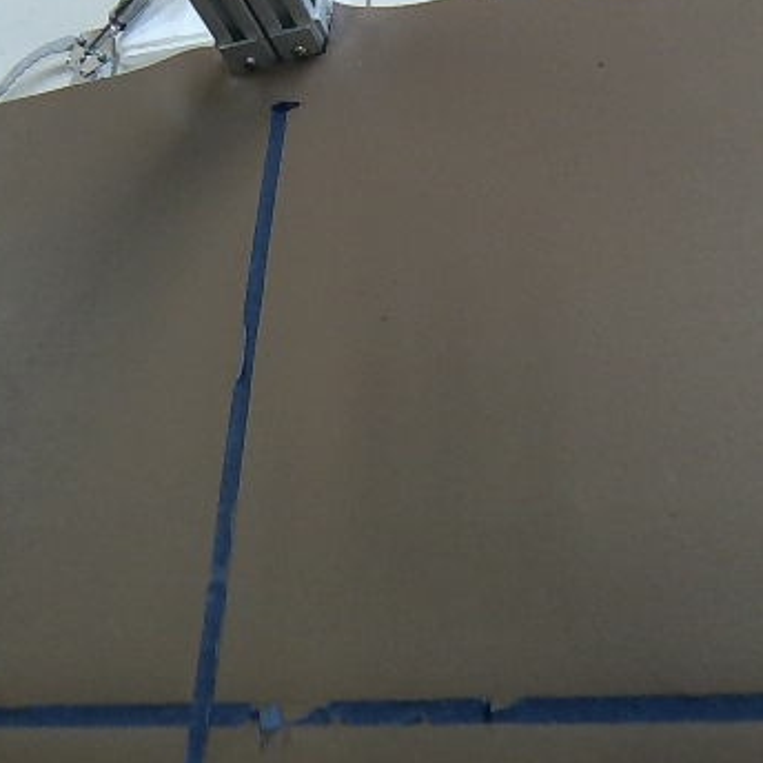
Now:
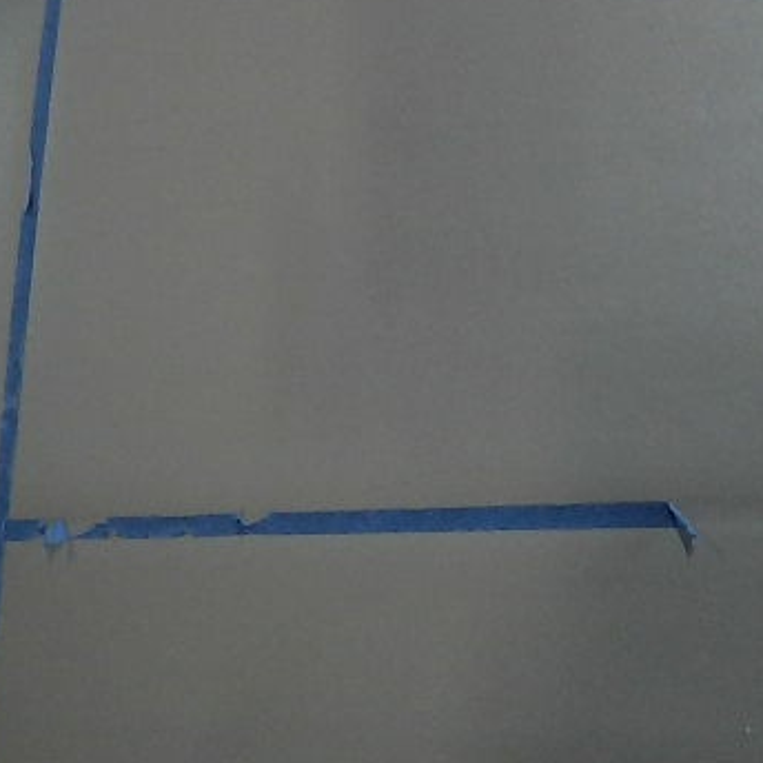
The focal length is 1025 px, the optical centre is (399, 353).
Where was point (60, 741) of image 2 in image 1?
out of view
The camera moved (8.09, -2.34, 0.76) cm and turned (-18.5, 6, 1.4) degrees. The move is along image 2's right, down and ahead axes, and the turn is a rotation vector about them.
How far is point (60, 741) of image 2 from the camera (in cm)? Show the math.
Match in image 1: out of view, so can't triangulate
Depth ≈ 40.5 cm
